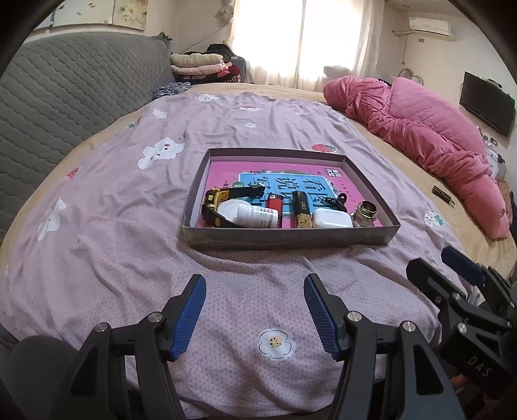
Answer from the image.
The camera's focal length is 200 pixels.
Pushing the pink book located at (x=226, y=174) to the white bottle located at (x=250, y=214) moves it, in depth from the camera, closer
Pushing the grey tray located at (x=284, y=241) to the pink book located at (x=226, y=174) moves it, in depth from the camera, farther
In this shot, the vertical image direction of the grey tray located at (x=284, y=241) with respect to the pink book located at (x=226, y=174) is down.
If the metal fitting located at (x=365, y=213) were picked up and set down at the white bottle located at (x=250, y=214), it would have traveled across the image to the left.
